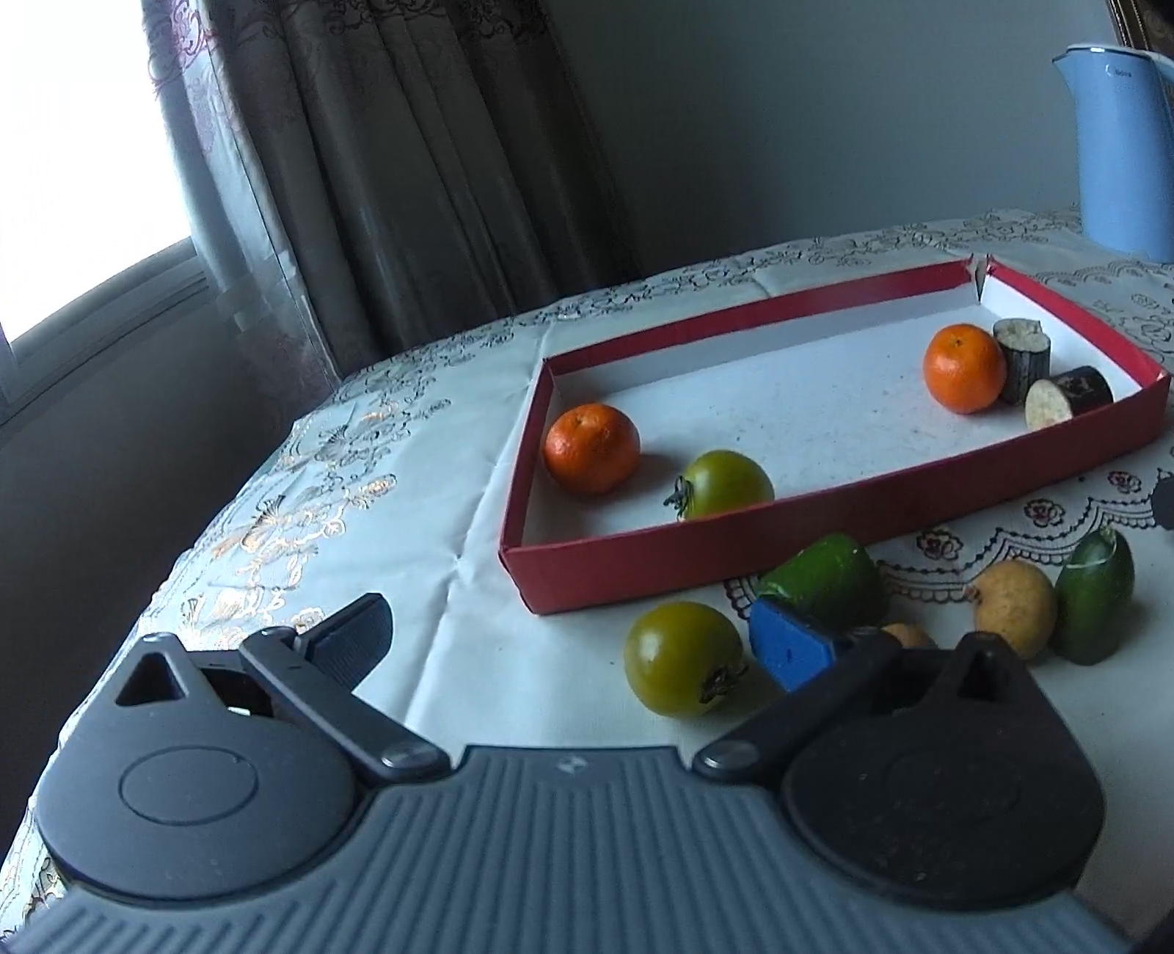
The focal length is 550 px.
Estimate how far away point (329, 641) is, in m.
0.103
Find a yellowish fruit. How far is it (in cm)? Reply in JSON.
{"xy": [1012, 594], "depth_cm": 11.2}
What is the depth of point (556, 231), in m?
1.109
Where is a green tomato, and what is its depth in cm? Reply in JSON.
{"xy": [682, 650], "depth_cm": 14.1}
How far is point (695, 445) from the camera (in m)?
0.264
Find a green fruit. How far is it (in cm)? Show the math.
Location: (719, 481)
Edges: (674, 492), (763, 470)
Size in the image = √((763 - 674)² + (492 - 470)²) = 92 px
Actual size ≈ 3.4 cm
Distance = focal length · actual size / size in the image = 550 · 3.4 / 92 = 20.3 cm
